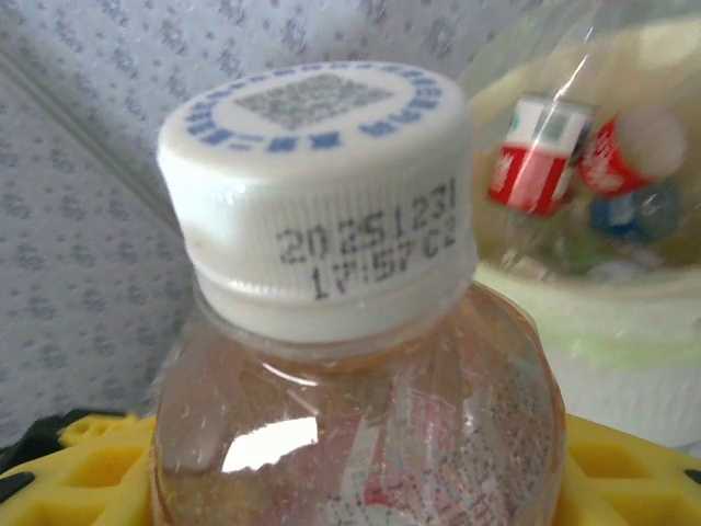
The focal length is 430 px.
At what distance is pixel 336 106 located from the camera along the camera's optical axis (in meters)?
0.066

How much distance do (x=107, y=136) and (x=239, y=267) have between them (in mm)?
901

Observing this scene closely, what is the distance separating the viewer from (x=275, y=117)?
6.5cm

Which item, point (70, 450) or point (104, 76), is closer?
point (70, 450)

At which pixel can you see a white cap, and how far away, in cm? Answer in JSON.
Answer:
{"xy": [318, 185], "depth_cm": 5.3}

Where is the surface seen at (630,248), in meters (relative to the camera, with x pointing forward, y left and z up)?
(0.399, -0.262, 0.014)

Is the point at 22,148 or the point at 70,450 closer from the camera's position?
the point at 70,450

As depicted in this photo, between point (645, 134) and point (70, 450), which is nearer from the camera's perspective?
point (70, 450)

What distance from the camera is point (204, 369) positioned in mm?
75

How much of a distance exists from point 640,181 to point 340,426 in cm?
36.6

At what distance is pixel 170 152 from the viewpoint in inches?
2.38

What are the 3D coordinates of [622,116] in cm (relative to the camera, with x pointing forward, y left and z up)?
(33.2, -21.2, 11.5)

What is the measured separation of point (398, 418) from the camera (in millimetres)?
64

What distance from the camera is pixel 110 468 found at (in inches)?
2.81

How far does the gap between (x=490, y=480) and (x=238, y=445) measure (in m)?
0.038

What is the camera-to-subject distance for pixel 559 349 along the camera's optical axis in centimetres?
26.5

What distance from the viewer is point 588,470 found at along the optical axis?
0.233ft

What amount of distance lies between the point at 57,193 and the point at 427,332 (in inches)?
34.56
